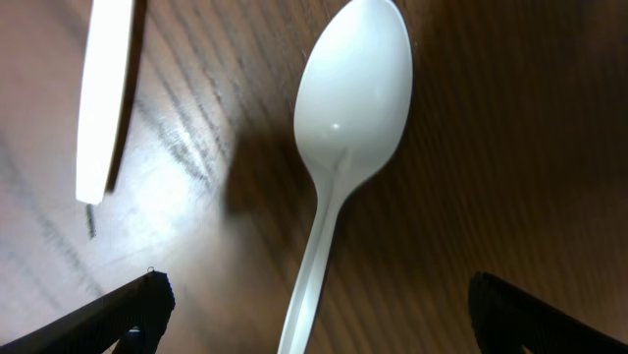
**Question:** For the tool to point directly at the white utensil handle located at (x=306, y=293), does it move up or down in the camera picture?
**Answer:** down

